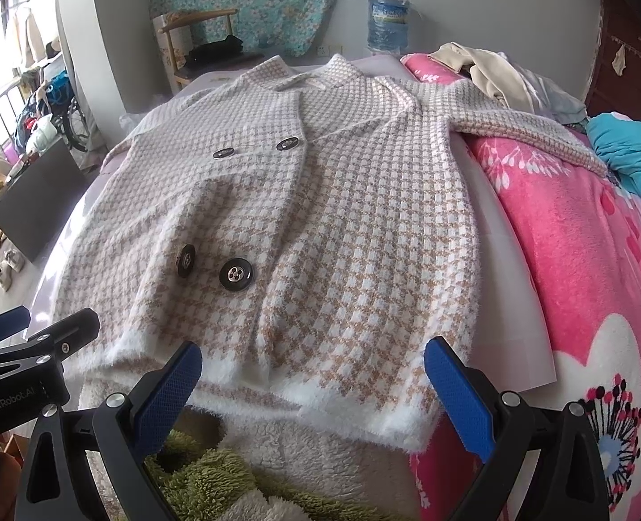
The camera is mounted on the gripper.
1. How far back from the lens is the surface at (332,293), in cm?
It's roughly 20.4 cm from the lens.
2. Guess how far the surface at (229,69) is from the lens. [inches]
39.9 in or so.
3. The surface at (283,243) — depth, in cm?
22.2 cm or so.
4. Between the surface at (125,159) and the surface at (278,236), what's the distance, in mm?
My estimate is 324 mm.
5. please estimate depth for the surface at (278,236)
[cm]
Depth: 22.0 cm.
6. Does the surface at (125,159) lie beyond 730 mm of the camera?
Nope.
